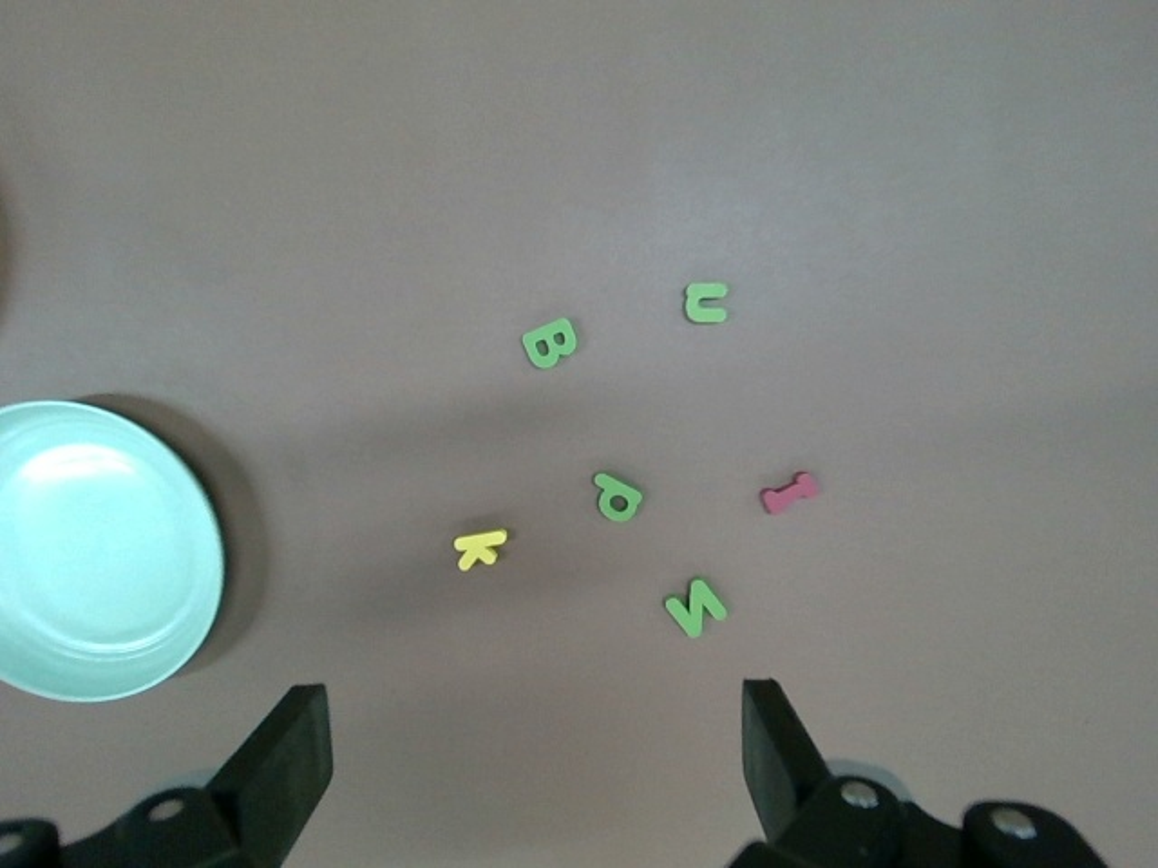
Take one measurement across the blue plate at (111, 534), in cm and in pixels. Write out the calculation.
True span ≈ 18.8 cm
Opposite edges: (112, 415), (112, 698)
Span in pixels = 698 - 415 = 283 px
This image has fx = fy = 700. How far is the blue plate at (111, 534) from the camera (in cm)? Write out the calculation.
Depth = focal length · true span / span in pixels = 700 · 18.8 / 283 = 46.5 cm
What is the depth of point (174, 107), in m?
0.415
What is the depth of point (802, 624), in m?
0.454
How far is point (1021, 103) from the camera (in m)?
0.397
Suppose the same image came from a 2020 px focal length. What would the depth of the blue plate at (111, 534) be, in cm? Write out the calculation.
Depth = focal length · true span / span in pixels = 2020 · 18.8 / 283 = 134.2 cm
